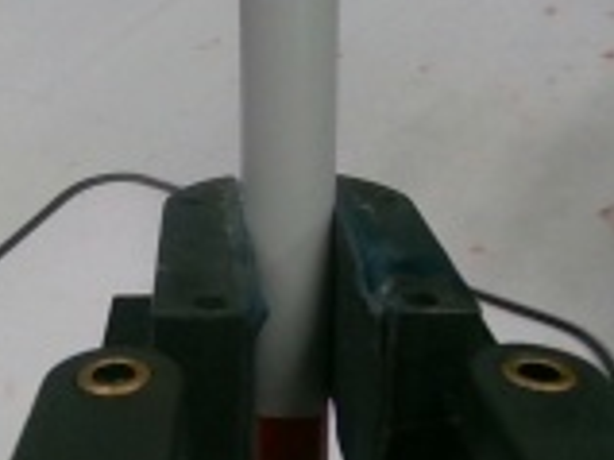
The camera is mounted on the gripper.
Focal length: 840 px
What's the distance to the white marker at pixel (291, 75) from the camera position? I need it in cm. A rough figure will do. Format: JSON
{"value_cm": 9}
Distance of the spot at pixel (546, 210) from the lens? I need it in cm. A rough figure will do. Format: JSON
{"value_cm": 26}
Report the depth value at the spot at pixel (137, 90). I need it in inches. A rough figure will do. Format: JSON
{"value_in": 12}
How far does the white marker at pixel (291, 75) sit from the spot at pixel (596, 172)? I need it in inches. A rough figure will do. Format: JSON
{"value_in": 8}
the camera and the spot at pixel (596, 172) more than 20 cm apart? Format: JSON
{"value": true}
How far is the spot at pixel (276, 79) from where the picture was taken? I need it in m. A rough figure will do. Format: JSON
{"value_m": 0.09}
